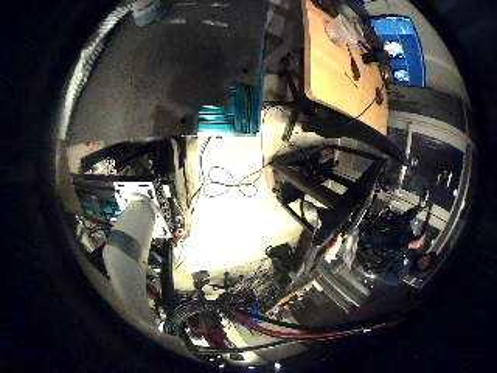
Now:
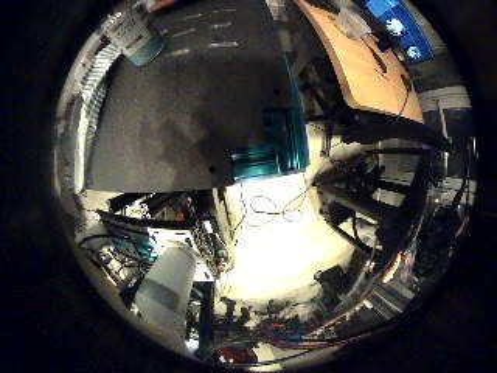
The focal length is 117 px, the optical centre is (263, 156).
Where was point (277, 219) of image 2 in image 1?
[232, 192]
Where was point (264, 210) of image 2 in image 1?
[221, 181]
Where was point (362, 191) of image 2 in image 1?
[313, 178]
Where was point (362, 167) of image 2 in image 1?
[317, 156]
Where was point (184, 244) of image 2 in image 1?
[145, 196]
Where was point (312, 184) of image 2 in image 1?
[269, 163]
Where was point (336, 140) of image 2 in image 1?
[298, 127]
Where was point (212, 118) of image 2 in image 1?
[189, 80]
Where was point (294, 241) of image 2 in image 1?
[247, 214]
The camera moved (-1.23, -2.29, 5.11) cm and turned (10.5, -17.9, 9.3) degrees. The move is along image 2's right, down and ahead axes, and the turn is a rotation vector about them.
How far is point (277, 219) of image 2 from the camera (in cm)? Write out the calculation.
Match in image 1: (232, 192)
Lens distortion: too large to triangulate
Depth by eye ≈ 100.9 cm
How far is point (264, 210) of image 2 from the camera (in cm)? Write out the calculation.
Match in image 1: (221, 181)
Lens distortion: small
Corrected for the turn = (221, 181) rotated by (-10.5, 17.9, -9.3) degrees = (264, 206)
Parallax in y = 206 − 210 = -4 px, too small to triangulate
Depth by eye ≈ 99.4 cm
